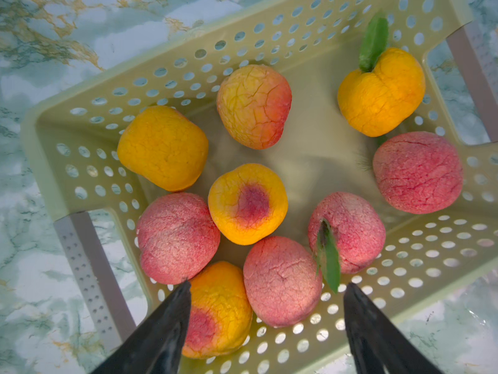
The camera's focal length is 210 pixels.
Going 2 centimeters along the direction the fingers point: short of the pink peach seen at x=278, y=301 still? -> Yes.
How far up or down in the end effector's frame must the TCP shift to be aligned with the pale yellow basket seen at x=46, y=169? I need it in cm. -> Up by 3.5 centimeters.
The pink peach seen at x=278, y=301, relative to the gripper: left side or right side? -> Right.
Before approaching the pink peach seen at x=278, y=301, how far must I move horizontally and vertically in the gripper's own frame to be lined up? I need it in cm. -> Right by 1.1 centimeters, down by 6.2 centimeters.
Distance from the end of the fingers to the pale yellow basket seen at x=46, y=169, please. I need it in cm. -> 14.5 centimeters.
